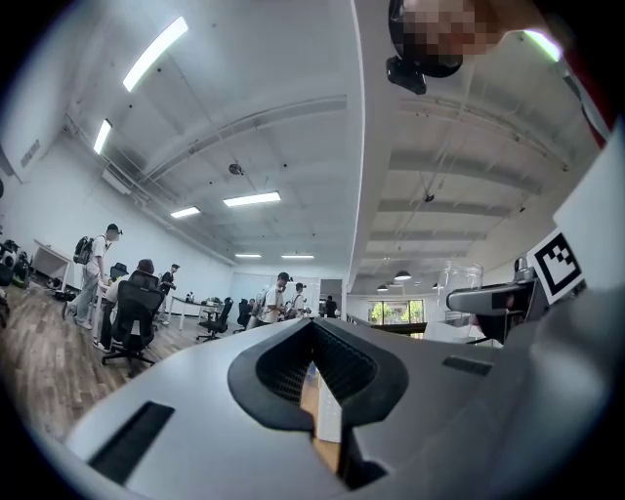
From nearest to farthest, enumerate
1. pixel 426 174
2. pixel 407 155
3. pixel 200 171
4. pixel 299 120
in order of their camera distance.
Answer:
pixel 299 120, pixel 407 155, pixel 426 174, pixel 200 171

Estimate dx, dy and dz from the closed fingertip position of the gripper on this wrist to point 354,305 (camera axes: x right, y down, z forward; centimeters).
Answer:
(179.6, 247.3, 573.6)

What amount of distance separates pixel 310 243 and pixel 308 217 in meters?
1.728

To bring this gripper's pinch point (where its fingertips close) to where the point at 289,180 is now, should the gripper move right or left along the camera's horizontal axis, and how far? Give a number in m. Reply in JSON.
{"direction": "left", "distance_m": 0.488}

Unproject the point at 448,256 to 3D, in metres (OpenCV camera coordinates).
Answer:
(6.046, 0.477, 5.092)

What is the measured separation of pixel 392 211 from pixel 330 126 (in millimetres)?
2567

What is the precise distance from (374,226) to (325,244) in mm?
2116

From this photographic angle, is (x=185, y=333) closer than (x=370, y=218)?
No

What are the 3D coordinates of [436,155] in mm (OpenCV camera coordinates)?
(2313, -1670, 1988)

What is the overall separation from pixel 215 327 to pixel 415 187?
5439 mm

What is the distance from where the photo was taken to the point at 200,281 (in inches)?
190.78

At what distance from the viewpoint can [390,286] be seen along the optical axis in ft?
19.117

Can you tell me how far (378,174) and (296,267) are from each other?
530.6 centimetres

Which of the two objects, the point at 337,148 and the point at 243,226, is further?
the point at 243,226

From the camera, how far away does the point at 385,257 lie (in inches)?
224.52

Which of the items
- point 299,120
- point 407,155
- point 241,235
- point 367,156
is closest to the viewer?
point 367,156

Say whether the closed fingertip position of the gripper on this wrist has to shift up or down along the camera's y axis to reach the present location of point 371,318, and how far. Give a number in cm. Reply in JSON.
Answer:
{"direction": "down", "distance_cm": 300.3}

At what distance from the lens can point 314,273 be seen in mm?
5834

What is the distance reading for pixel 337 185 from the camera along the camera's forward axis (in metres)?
3.117

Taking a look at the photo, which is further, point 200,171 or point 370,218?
point 200,171

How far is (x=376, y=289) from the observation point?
5922 mm

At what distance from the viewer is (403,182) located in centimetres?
280.8

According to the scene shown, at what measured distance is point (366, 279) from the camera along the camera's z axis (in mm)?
6177

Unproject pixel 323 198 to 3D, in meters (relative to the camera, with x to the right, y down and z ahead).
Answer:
(0.308, -1.167, 3.556)

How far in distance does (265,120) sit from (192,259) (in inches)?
207.13

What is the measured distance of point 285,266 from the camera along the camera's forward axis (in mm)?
6099

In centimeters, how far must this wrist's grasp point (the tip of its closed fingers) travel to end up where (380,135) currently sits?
112.3
